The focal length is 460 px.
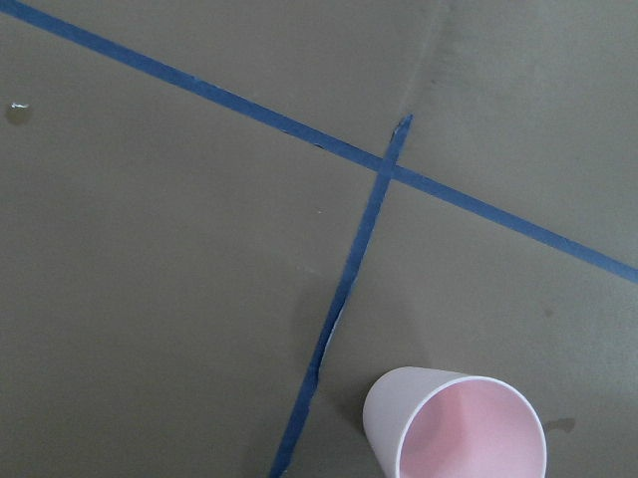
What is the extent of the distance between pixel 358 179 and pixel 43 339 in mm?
206

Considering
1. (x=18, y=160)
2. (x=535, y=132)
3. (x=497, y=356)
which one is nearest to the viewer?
(x=18, y=160)

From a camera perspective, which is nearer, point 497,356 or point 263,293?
point 263,293

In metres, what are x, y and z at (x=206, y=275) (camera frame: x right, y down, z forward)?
(-0.067, 0.020, 0.276)

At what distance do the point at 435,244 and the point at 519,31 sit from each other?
171 mm

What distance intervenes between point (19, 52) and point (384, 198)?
232mm

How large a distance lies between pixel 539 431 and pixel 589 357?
127 millimetres

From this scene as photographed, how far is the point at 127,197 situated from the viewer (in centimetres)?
27.0

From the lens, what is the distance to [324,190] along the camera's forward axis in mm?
295

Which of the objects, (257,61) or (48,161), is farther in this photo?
(257,61)

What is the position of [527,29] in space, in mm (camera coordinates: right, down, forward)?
(152, -155, 337)

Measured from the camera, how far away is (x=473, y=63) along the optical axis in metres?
0.325

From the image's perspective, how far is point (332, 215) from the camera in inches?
11.60

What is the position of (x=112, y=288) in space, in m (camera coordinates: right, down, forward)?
(-0.118, 0.027, 0.264)

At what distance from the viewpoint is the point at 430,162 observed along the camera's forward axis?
31.2 cm

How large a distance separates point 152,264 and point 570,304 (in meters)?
0.281

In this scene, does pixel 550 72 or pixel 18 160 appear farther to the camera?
pixel 550 72

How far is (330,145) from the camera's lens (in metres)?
0.298

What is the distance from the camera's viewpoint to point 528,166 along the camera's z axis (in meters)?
0.327

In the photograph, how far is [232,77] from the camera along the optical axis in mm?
288

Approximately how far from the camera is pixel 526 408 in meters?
0.229

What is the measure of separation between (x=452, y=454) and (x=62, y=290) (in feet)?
0.814

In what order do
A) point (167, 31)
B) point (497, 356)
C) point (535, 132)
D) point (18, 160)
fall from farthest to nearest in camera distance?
point (535, 132)
point (497, 356)
point (167, 31)
point (18, 160)
